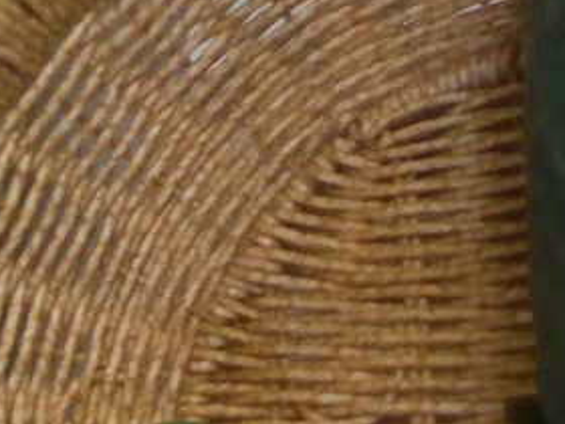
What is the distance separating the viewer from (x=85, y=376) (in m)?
0.27

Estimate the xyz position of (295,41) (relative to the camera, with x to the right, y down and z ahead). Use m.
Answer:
(0.003, -0.037, 0.269)

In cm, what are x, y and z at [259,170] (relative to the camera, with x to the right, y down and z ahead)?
(-0.5, -0.9, 27.6)

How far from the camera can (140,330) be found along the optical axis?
0.27 metres

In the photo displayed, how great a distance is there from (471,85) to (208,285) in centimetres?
7.3

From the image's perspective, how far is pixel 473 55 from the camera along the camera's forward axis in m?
0.27

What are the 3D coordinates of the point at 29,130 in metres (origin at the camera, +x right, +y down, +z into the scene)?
(-0.051, -0.016, 0.257)

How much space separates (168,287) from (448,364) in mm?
66

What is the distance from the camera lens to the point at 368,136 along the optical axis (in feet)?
0.90

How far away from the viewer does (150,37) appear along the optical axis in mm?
261

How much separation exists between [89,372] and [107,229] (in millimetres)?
31

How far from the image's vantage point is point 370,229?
0.27 metres

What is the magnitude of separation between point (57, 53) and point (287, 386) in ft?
0.28

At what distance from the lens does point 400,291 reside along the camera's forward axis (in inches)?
10.21

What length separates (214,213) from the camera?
0.28m

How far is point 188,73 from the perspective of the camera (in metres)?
0.27

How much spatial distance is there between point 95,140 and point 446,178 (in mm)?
75
